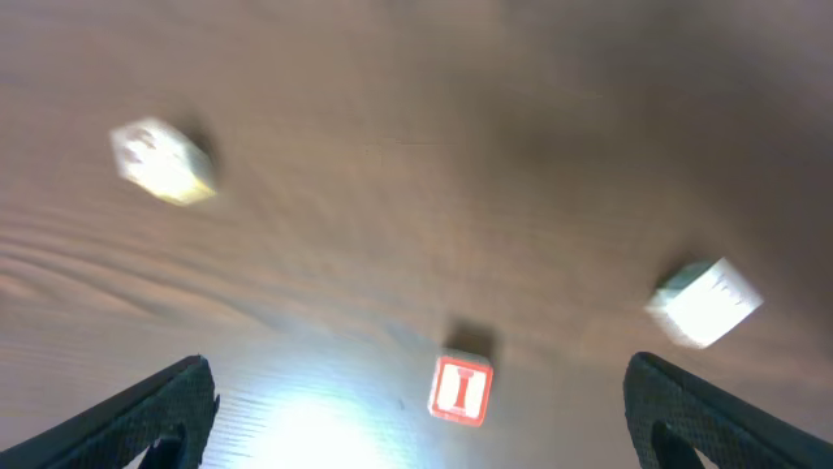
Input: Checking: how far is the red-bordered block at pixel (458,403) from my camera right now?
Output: 24.1 cm.
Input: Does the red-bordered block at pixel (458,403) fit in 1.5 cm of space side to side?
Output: No.
